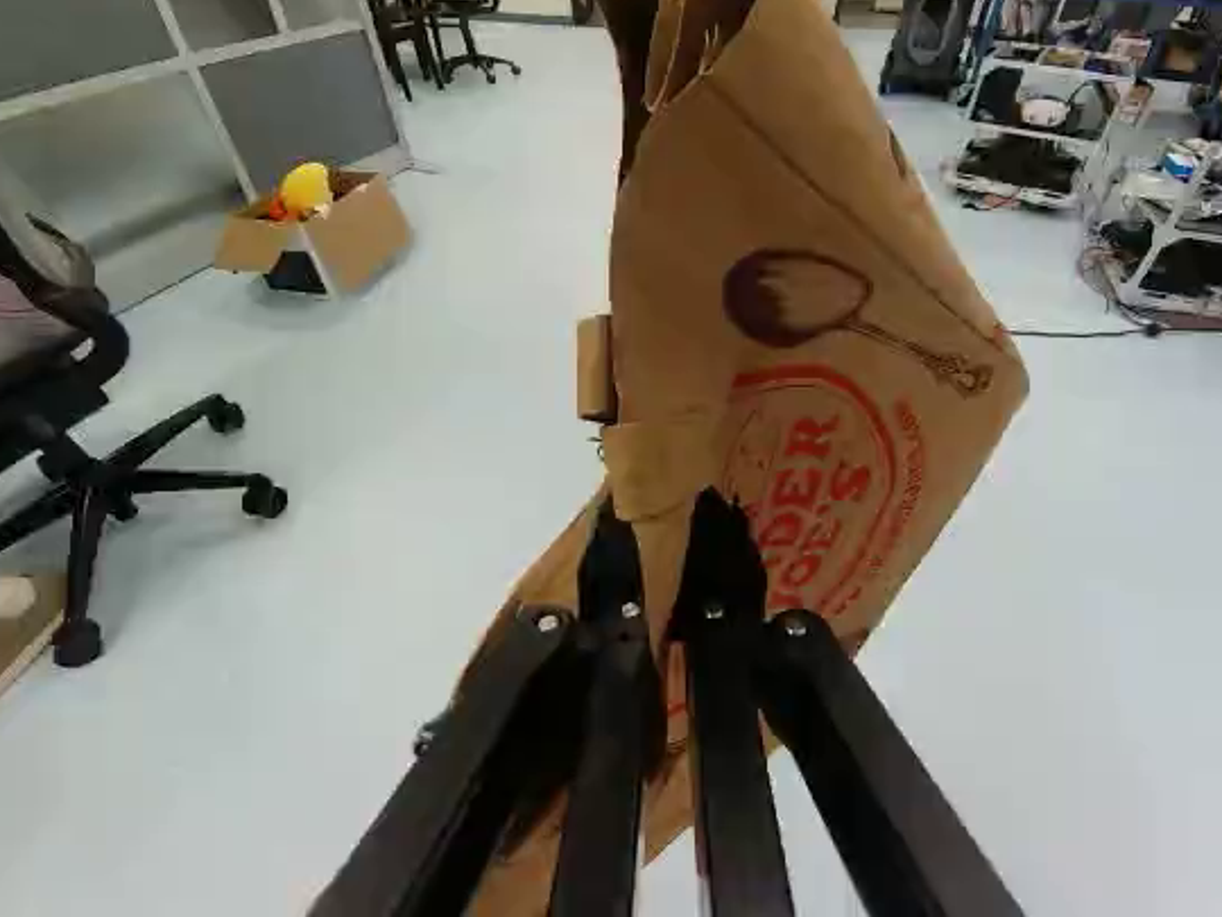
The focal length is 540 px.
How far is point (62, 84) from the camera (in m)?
1.474
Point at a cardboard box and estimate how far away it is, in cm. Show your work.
Pixel: (329, 254)
Opposite edges: (241, 271), (399, 208)
Apparent size = √((399 - 241)² + (271 - 208)²) = 170 px
True size ≈ 58.8 cm
Depth = focal length · true size / apparent size = 540 · 58.8 / 170 = 186.8 cm
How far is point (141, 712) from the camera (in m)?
0.906
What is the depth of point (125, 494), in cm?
118.2
